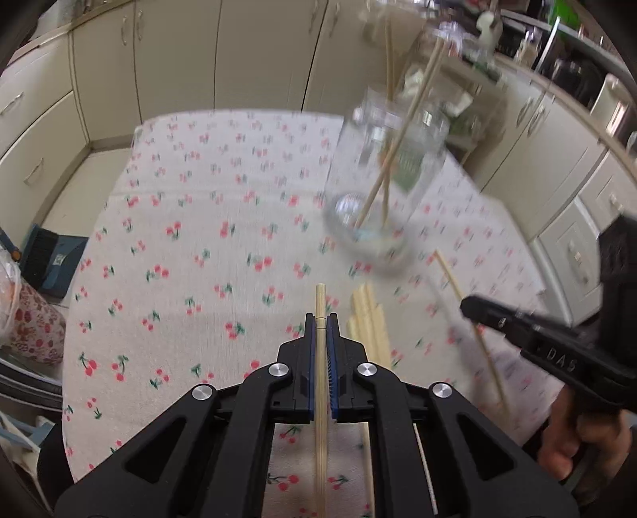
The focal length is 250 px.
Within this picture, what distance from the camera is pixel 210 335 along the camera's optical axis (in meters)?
0.143

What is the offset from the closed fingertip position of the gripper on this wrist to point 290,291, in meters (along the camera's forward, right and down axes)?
(0.044, -0.019, -0.012)

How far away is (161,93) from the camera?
694 millimetres

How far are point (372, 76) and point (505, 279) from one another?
0.894 m

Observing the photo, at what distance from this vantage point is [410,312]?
18.5 cm

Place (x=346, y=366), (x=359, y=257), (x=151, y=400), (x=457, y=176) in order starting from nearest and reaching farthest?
(x=346, y=366) < (x=151, y=400) < (x=359, y=257) < (x=457, y=176)

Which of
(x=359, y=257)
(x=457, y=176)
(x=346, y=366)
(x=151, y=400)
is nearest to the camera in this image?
(x=346, y=366)

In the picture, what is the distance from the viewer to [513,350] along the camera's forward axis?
17.7 cm

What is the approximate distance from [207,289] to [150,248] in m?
0.064

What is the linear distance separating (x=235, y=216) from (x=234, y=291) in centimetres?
7.1

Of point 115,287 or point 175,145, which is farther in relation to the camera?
point 175,145

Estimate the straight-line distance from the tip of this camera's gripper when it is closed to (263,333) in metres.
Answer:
0.043

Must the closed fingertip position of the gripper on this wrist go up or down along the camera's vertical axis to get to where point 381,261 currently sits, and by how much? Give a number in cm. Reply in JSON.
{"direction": "up", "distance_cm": 3.3}

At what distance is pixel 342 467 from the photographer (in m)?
0.109

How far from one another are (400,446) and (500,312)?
0.139 m

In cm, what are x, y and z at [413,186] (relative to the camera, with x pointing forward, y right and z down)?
(17.9, 7.7, -5.8)

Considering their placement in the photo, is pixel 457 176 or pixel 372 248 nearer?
pixel 372 248

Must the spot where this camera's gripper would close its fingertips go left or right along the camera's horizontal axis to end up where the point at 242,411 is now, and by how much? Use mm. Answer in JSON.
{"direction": "left", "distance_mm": 20}

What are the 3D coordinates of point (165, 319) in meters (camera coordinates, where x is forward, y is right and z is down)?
(0.139, -0.102, 0.041)

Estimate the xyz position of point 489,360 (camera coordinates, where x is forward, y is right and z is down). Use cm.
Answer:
(16.8, 15.6, 9.1)

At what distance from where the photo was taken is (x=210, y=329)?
0.145 meters

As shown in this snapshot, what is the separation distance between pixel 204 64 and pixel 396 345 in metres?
1.057

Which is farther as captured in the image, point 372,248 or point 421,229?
point 421,229

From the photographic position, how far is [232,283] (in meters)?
0.168

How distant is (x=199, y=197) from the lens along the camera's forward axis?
20.5 cm

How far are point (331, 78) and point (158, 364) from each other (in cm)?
101.3

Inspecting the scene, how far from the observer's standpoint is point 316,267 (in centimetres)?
19.2
